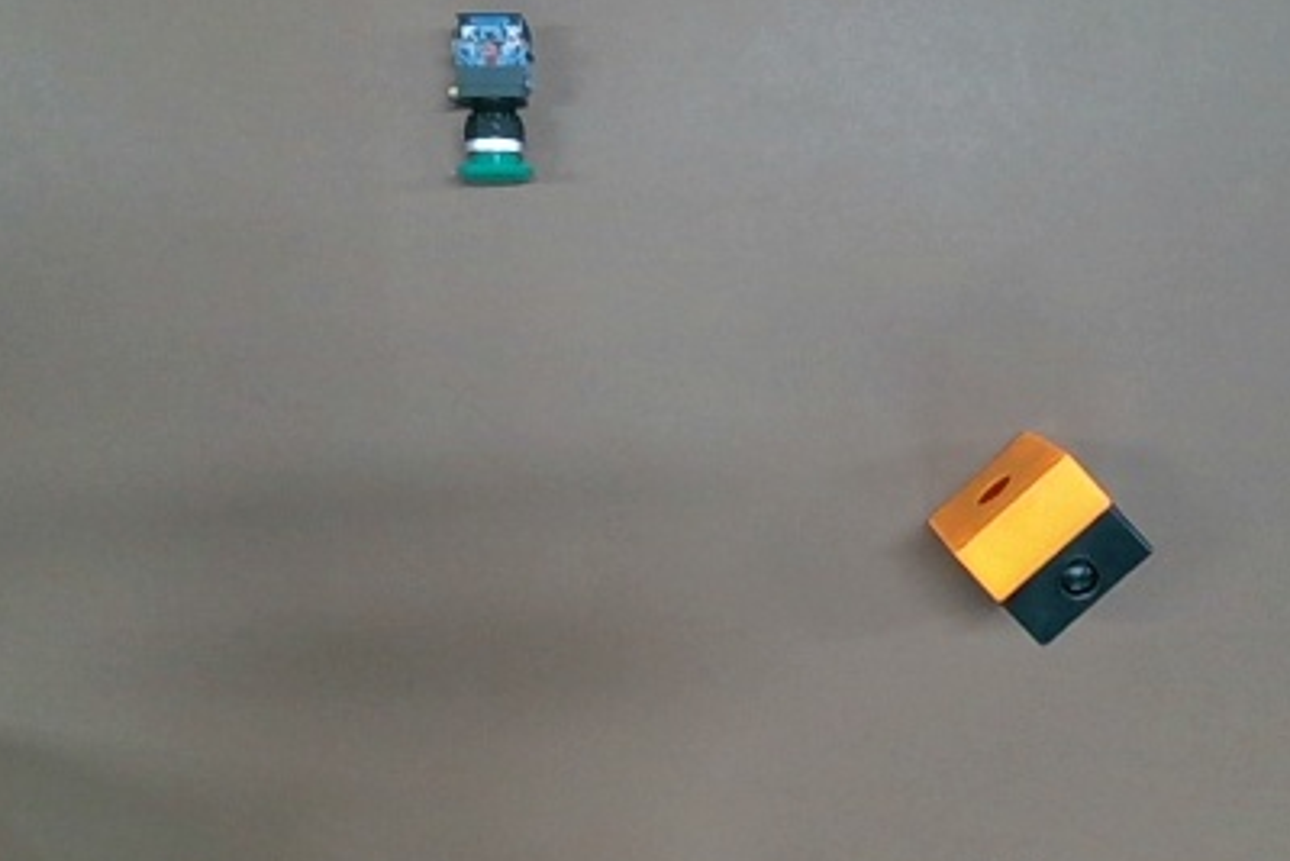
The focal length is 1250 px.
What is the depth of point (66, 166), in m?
0.637
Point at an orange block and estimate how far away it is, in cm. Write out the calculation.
Location: (1030, 501)
Edge pixels: (965, 562), (1074, 463)
Size in pixels = sqrt((1074 - 965)**2 + (562 - 463)**2) = 147 px
Actual size ~ 6.9 cm
Distance from the camera = focal length * actual size / size in pixels = 1250 * 6.9 / 147 = 58.7 cm
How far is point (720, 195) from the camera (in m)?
0.638
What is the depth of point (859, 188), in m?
0.636
